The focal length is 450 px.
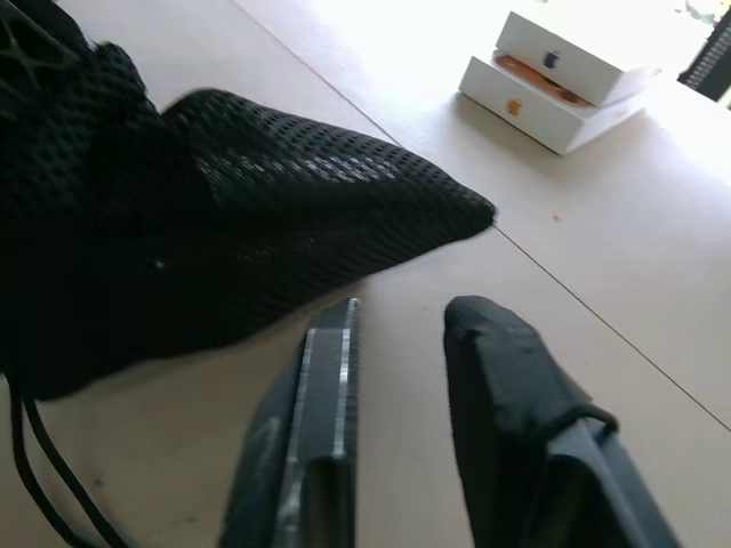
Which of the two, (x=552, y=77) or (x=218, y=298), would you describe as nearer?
(x=218, y=298)

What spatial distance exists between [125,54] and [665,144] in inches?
16.51

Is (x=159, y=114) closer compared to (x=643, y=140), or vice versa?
(x=159, y=114)

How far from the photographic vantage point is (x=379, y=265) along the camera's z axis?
171mm

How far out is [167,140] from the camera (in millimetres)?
122

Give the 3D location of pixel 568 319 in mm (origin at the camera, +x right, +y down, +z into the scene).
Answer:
(102, 22, 222)

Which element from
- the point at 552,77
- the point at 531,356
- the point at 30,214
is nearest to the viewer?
the point at 531,356

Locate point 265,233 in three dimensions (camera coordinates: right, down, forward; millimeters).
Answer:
(-28, -12, 136)

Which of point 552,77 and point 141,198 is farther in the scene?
point 552,77

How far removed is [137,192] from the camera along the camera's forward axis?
0.12 meters

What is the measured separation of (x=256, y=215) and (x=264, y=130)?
30mm

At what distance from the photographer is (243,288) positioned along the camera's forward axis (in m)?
0.14

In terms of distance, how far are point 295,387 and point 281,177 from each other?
84 millimetres

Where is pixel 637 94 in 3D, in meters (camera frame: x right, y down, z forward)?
(0.220, -0.143, 0.354)

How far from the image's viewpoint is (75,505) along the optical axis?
118 millimetres

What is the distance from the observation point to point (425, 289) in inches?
8.35

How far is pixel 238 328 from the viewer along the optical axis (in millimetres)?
150

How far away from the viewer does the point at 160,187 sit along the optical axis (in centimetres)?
12.1

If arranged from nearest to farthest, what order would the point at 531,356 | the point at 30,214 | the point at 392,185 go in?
the point at 531,356 → the point at 30,214 → the point at 392,185

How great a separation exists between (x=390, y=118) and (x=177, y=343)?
0.22 m

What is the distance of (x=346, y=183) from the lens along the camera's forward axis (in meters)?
0.14

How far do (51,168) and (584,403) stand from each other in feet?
0.41

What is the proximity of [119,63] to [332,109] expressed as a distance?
7.40 inches
